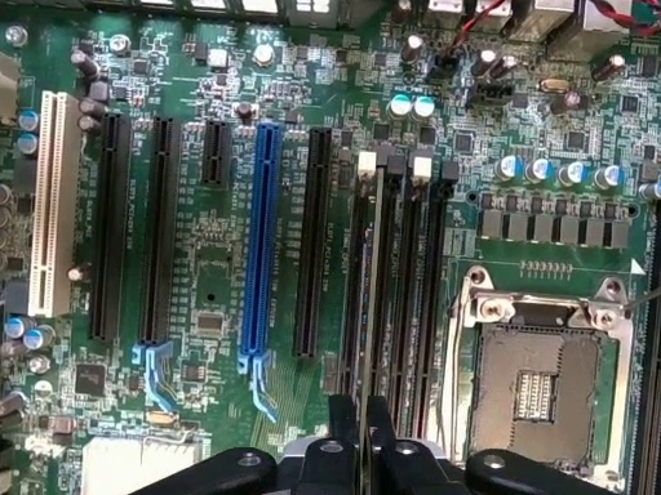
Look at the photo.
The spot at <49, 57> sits 20.4 centimetres from the camera.
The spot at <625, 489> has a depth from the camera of 20.9 centimetres.
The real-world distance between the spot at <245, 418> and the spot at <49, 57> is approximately 16.7 centimetres.
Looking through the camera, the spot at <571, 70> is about 21.1 centimetres away.
